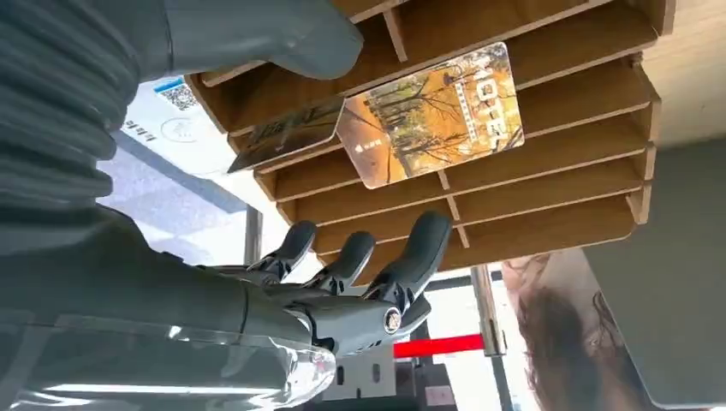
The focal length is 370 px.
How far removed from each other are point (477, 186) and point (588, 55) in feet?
0.282

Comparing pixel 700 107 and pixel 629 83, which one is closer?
pixel 629 83

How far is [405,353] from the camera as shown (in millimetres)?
1152

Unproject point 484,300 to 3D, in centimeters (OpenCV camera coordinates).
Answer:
(37.0, 28.6, 113.7)

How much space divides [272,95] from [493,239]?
0.586 ft

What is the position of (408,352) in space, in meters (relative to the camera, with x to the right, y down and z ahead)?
(0.140, 0.448, 1.149)

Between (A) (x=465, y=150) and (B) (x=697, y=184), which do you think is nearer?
(A) (x=465, y=150)

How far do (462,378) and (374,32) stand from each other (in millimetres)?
3430

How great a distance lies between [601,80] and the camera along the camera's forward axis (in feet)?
0.622

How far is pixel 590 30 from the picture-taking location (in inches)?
6.69

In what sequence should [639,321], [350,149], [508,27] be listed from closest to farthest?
[508,27] → [350,149] → [639,321]

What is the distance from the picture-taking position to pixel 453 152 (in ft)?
0.642

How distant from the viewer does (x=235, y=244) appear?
2534mm

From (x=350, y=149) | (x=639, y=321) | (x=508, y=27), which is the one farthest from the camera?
(x=639, y=321)

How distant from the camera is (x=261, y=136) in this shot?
19.0cm

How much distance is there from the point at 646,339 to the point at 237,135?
1.012 ft

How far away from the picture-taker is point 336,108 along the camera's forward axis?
175mm

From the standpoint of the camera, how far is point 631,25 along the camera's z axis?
0.162 m

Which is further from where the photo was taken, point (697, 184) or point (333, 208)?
point (697, 184)

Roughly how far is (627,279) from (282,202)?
276 mm

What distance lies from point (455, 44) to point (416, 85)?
0.024 meters

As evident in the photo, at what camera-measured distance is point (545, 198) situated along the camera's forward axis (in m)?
0.234

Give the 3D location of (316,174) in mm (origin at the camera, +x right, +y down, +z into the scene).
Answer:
(-30, -21, 233)
